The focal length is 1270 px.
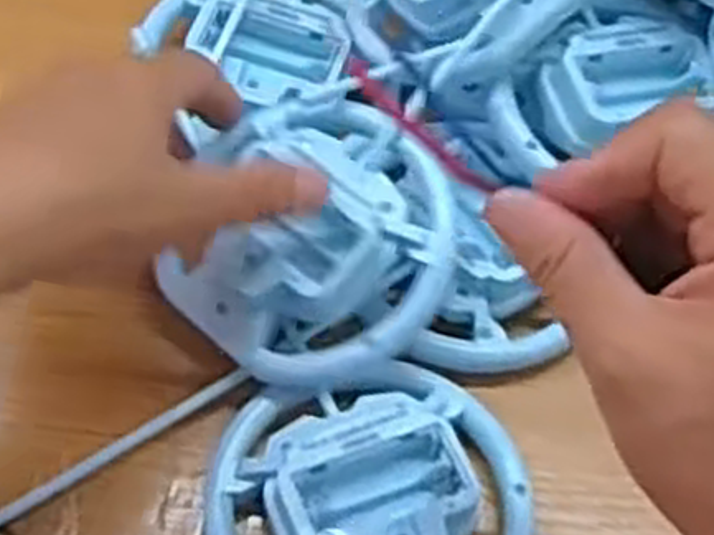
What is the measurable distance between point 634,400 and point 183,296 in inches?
7.68

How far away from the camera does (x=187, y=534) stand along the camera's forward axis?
414 millimetres

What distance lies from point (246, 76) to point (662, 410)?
0.246 metres

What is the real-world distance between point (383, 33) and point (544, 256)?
0.232 meters

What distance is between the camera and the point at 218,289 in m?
0.433

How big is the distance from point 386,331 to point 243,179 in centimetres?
7.7

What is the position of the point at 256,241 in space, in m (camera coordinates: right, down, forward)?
(-0.034, -0.009, 0.429)

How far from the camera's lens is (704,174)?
0.971 ft

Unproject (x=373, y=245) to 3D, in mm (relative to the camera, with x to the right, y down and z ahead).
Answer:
(5, -7, 425)

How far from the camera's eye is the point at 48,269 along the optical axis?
350mm

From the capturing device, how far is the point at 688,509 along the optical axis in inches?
11.62

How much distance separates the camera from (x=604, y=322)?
0.300 meters

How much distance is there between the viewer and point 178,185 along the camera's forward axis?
369 millimetres

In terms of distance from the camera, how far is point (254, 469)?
41.4cm

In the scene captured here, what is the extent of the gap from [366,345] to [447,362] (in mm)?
30

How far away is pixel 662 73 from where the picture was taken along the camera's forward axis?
481mm

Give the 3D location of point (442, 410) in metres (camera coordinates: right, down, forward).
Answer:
(0.029, 0.048, 0.428)
